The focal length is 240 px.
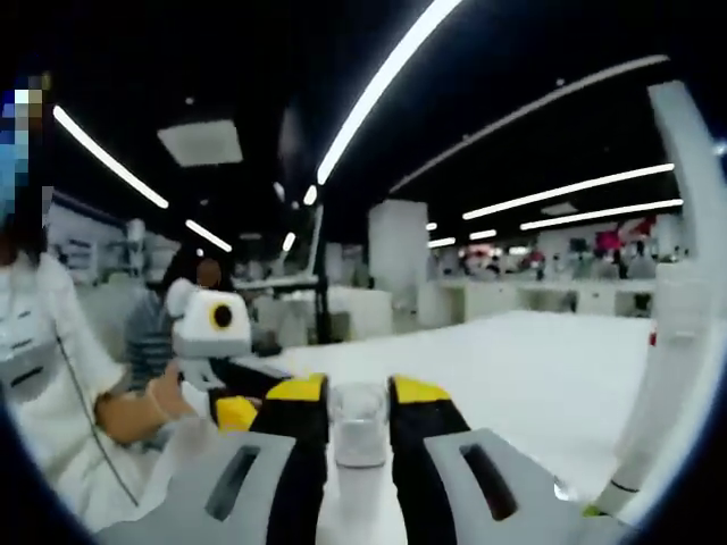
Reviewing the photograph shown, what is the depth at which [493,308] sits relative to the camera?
8.481 feet

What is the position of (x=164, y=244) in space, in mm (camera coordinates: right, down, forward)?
(-3969, -533, 3638)

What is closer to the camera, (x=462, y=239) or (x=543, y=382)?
(x=543, y=382)

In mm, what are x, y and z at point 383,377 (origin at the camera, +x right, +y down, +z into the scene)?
(41, 201, 423)

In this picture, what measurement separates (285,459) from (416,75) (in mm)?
2706

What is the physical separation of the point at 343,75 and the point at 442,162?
7.458ft

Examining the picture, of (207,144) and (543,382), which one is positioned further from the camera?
(207,144)

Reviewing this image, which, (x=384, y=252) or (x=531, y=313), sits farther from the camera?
(x=384, y=252)

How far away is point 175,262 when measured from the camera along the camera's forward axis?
26.98 inches

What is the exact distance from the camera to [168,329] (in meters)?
0.603

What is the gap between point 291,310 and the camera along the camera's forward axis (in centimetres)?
176.1

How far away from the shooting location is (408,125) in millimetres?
2696

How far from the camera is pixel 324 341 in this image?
3.364 ft

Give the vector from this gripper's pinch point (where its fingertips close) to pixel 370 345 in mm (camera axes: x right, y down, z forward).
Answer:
(14, 148, 509)

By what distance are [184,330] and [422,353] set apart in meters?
0.505

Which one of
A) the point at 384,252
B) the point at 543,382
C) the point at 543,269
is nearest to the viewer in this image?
the point at 543,382

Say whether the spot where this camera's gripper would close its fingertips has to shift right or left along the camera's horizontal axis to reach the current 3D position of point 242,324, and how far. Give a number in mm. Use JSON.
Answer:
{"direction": "left", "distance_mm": 134}

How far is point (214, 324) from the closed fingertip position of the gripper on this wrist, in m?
0.166

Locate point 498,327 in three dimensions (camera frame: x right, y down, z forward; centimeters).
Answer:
(45.7, 18.9, 70.1)

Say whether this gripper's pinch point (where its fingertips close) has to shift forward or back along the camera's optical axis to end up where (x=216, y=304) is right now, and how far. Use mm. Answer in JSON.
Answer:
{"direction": "forward", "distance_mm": 72}

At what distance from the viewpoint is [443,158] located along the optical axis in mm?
3127

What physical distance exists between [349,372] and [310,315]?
4.472 feet

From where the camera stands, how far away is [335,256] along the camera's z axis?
5.119m

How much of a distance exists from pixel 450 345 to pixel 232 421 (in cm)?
57.1

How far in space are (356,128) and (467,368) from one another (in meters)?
2.663

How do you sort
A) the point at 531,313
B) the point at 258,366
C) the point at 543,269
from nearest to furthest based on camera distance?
1. the point at 258,366
2. the point at 531,313
3. the point at 543,269

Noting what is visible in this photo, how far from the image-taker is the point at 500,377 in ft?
1.150
